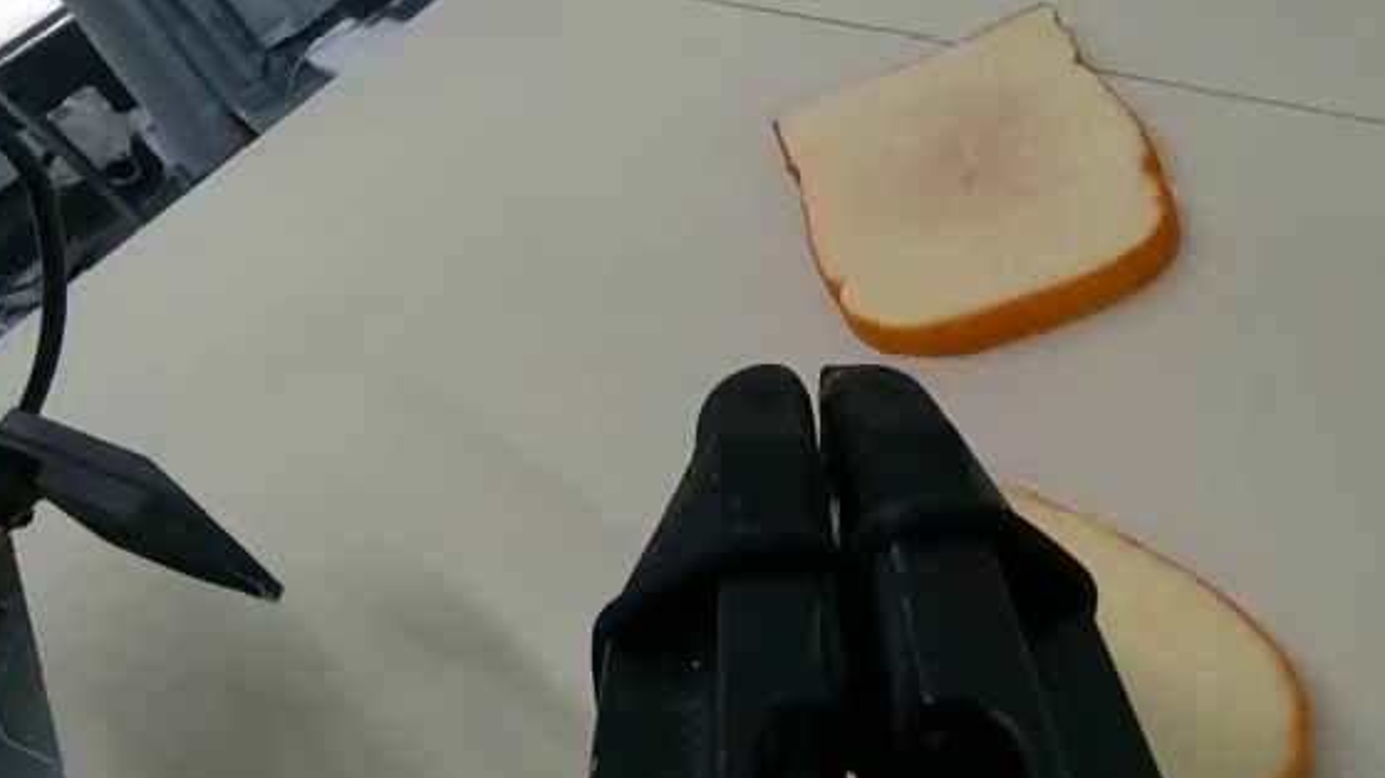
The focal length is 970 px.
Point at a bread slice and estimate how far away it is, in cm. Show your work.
Position in the image: (987, 201)
Edge pixels: (818, 267), (1137, 126)
Span in the image = √((1137 - 818)² + (267 - 126)²) = 349 px
Actual span ≈ 10.6 cm
Distance from the camera = focal length · actual span / span in the image = 970 · 10.6 / 349 = 29.5 cm
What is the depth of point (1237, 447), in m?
0.23
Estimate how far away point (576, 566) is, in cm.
28.1
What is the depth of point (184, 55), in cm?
130.3
